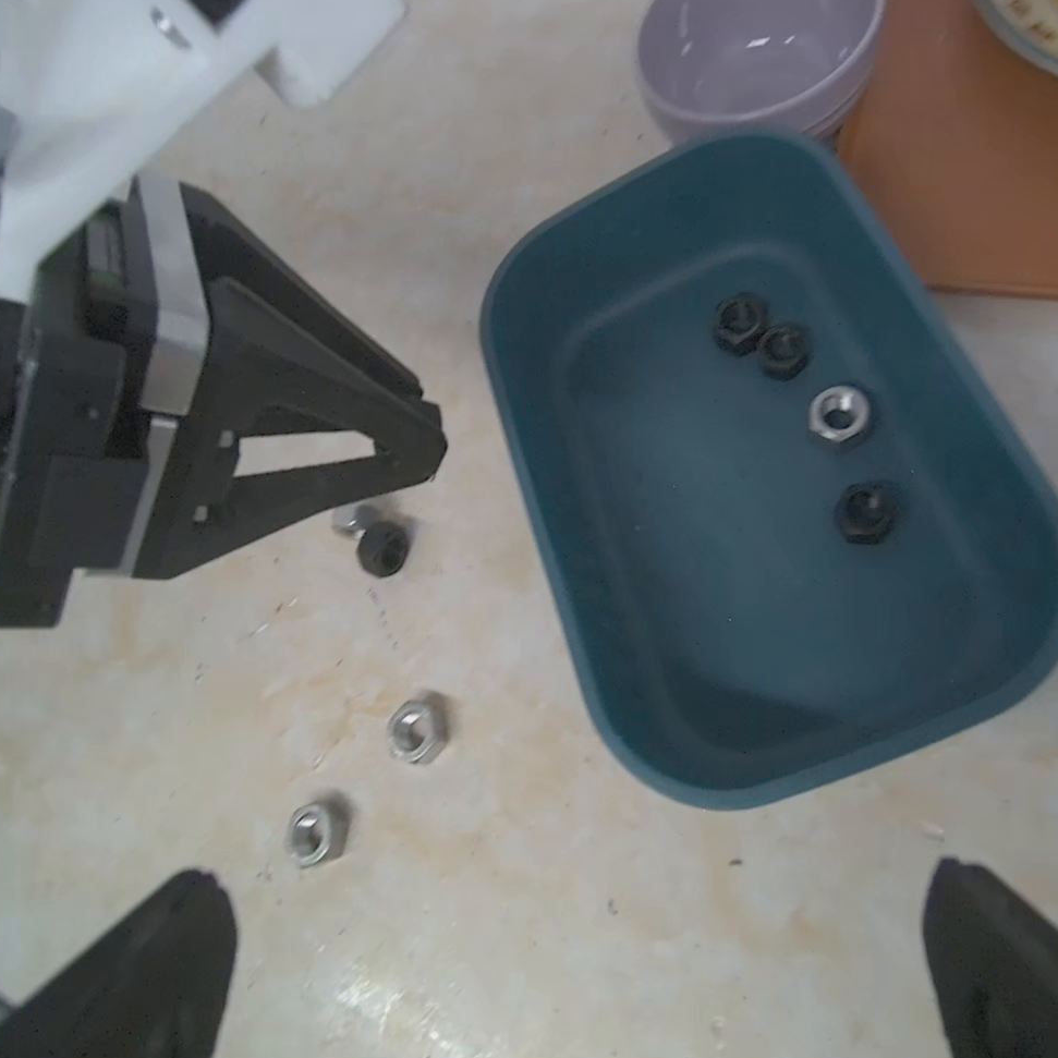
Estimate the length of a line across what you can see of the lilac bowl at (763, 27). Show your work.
True span ≈ 11.4 cm
Opposite edges: (639, 33), (878, 34)
Apparent span = √((878 - 639)² + (34 - 33)²) = 239 px
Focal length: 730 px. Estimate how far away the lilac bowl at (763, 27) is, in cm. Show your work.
Distance from the camera = focal length · true span / apparent span = 730 · 11.4 / 239 = 34.8 cm
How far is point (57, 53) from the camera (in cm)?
12.3
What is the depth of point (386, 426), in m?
0.184
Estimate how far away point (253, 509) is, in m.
0.173
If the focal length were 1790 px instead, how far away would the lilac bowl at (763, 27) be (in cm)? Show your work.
Distance from the camera = focal length · true span / apparent span = 1790 · 11.4 / 239 = 85.4 cm
